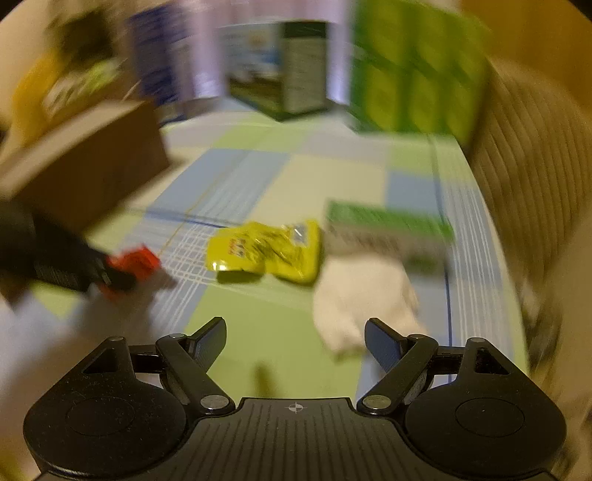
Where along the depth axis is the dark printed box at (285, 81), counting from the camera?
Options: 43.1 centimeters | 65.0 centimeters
43.1 centimeters

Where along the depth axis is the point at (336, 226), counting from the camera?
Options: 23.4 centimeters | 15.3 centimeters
23.4 centimeters

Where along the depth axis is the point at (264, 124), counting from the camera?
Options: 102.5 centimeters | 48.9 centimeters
48.9 centimeters

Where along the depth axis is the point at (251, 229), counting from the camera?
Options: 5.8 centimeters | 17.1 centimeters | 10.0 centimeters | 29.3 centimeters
29.3 centimeters

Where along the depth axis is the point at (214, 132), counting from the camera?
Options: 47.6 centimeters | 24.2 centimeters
47.6 centimeters

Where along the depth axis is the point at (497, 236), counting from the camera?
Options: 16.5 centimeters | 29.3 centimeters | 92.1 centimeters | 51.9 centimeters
29.3 centimeters

